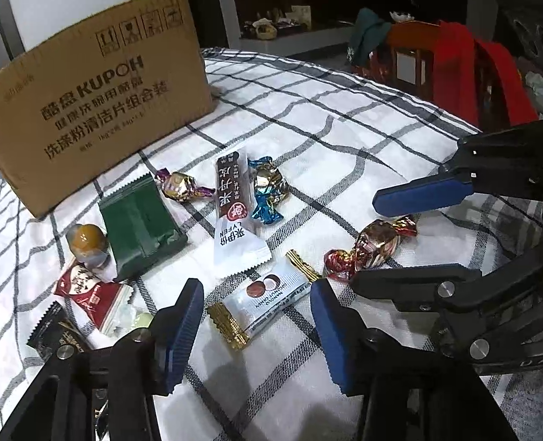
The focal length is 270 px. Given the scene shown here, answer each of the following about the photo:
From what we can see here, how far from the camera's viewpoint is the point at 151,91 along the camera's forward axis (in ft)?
0.703

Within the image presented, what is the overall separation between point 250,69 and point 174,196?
289 millimetres

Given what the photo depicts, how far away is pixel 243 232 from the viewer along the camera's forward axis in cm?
14.6

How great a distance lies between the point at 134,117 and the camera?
21.9cm

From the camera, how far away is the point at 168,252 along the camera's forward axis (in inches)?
6.14

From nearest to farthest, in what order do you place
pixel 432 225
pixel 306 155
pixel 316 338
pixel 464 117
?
pixel 316 338 < pixel 432 225 < pixel 306 155 < pixel 464 117

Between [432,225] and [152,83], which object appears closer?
[432,225]

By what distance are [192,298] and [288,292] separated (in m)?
0.048

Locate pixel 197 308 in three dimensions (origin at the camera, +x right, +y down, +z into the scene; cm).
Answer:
(-3.1, 3.8, 10.8)

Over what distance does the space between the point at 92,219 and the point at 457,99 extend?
2.036ft

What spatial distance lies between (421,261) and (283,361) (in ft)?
0.312

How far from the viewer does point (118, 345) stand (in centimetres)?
6.6

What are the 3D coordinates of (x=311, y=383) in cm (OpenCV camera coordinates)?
(1.9, 7.4, 10.5)

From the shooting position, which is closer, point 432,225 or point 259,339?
point 259,339

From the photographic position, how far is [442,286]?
0.270 ft

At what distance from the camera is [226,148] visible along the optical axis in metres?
0.229

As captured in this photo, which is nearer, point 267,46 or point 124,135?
point 124,135

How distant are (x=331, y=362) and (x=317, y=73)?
35.9 centimetres

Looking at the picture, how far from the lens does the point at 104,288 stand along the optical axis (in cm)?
13.1

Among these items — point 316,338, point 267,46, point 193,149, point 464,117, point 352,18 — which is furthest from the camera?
point 352,18

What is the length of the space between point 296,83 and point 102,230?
28.0 cm

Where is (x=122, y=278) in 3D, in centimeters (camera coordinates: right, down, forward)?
(-9.0, 3.6, 14.2)

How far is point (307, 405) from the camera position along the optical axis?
0.322 feet
